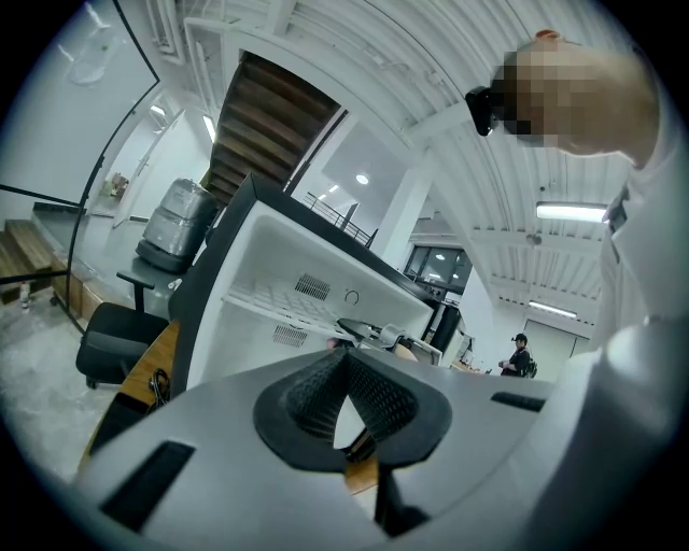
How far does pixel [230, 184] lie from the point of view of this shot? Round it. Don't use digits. two hundred ten centimetres
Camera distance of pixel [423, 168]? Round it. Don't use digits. one hundred forty-six centimetres
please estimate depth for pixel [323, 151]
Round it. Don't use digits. one hundred twenty-four centimetres
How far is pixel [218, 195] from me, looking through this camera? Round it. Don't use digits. two hundred ten centimetres
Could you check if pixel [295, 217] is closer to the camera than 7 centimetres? no
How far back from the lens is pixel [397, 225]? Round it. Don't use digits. one hundred thirty-nine centimetres
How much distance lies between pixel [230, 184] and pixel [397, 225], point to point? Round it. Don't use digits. two hundred sixty-one centimetres
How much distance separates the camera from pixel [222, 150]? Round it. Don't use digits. one hundred sixty-seven centimetres
